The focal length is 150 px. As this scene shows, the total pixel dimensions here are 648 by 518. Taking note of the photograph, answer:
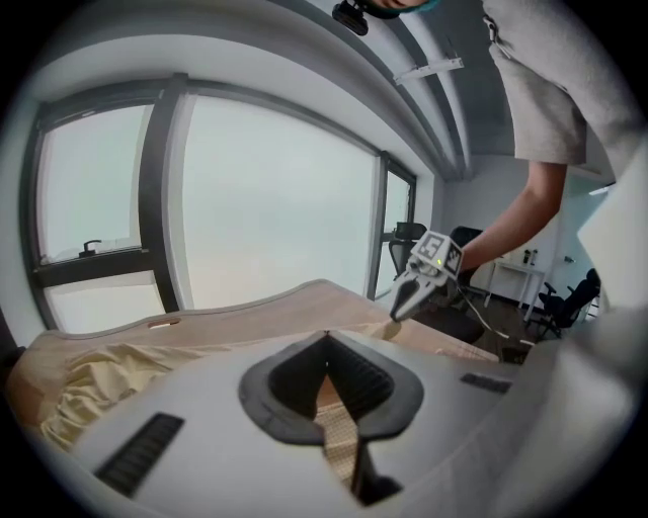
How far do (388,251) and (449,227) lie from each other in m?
1.681

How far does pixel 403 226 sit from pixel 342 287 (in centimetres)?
99.2

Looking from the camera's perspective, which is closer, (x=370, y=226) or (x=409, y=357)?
(x=409, y=357)

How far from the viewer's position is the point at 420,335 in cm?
37.4

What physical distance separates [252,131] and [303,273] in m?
0.974

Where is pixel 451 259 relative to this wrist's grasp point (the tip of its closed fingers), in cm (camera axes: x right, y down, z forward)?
(22.8, -5.0, 12.9)

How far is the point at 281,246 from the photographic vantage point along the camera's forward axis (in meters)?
0.956

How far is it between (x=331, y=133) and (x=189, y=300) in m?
1.458

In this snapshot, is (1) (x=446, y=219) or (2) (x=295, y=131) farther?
(1) (x=446, y=219)

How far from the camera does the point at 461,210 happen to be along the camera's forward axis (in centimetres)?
210.4

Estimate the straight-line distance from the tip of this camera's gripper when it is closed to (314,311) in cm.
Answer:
41.5

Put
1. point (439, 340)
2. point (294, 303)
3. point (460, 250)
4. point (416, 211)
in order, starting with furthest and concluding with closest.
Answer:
point (416, 211)
point (294, 303)
point (439, 340)
point (460, 250)

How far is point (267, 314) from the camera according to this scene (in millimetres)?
465

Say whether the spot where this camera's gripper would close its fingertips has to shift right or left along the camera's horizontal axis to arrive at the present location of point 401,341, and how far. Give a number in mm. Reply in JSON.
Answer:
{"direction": "right", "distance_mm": 200}

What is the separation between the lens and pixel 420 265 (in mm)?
294

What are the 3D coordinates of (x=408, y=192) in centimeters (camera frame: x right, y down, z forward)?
(116.6, -91.2, 188.1)

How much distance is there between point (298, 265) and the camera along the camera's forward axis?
1066 mm

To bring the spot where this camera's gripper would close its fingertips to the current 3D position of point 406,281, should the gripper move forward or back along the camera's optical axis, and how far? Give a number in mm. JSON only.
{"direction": "forward", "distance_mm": 199}

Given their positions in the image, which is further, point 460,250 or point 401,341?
point 401,341

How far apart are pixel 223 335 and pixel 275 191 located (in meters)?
0.788

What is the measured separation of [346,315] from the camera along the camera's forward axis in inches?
19.11

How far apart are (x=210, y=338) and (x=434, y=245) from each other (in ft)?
1.906

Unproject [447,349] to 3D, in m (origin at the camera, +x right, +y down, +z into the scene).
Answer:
(0.328, 0.248, 0.308)

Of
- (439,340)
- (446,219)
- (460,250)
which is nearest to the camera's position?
(460,250)

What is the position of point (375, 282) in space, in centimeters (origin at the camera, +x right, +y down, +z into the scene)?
(56.0, 28.0, 164.4)

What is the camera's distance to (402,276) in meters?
0.330

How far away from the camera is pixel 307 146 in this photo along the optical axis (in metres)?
0.885
